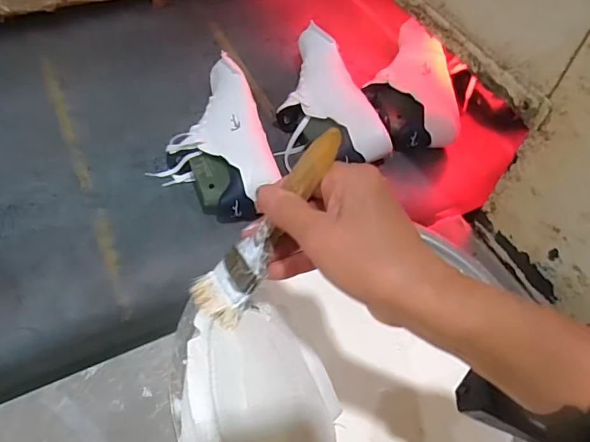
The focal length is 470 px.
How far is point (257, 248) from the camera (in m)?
0.286
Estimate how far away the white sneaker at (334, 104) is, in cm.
76.3
